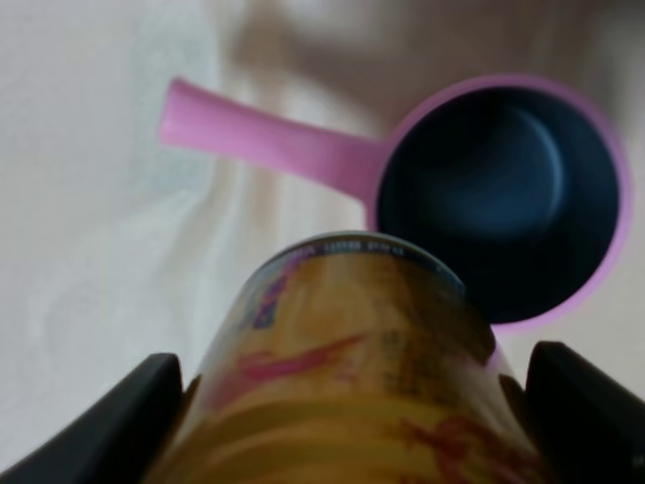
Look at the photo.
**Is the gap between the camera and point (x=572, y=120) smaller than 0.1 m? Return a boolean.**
false

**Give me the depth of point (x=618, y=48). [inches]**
9.5 in

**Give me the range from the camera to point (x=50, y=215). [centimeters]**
27.7 cm

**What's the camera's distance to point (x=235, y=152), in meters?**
0.204 m

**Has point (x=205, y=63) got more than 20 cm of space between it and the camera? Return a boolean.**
true

